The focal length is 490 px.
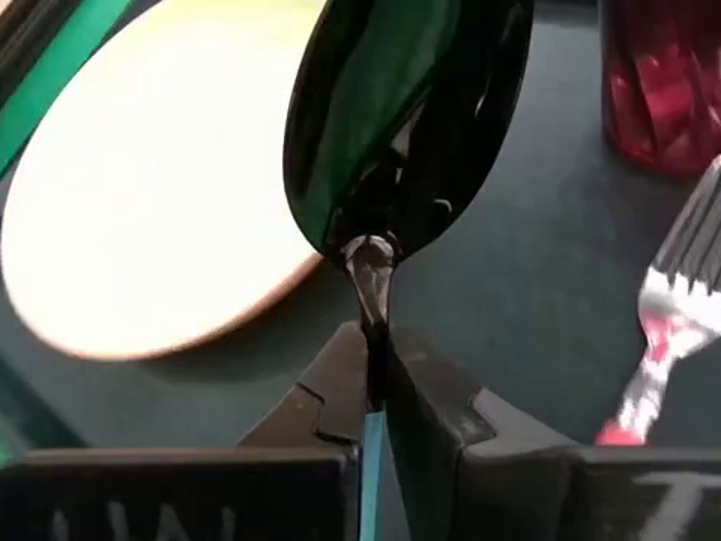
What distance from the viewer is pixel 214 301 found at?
0.23m

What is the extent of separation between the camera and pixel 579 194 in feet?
0.69

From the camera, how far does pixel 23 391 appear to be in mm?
266

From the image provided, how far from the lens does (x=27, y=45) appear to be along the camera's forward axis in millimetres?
420

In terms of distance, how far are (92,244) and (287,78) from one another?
152mm

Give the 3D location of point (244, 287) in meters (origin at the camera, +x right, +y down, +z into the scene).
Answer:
(-0.055, 0.008, 0.228)

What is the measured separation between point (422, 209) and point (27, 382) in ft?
0.90

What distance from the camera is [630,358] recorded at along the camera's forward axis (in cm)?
18.0

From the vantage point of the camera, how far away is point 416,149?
0.328 feet

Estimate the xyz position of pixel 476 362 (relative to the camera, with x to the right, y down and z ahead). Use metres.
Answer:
(0.046, 0.037, 0.197)

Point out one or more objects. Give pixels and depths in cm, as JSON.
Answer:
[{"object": "spoon", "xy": [404, 111], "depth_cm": 9.6}, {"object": "cup", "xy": [679, 75], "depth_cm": 18.1}, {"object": "tray", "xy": [520, 346], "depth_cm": 19.4}, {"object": "fork", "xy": [685, 286], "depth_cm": 18.3}, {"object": "plate", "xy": [161, 196], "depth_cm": 28.4}]

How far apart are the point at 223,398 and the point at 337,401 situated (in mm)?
177

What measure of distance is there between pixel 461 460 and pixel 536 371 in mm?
142

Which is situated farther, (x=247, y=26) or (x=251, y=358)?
(x=247, y=26)

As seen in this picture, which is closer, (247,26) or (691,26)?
(691,26)

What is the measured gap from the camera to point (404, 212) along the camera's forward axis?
106 mm

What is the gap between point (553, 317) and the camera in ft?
0.64

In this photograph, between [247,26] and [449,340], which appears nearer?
[449,340]
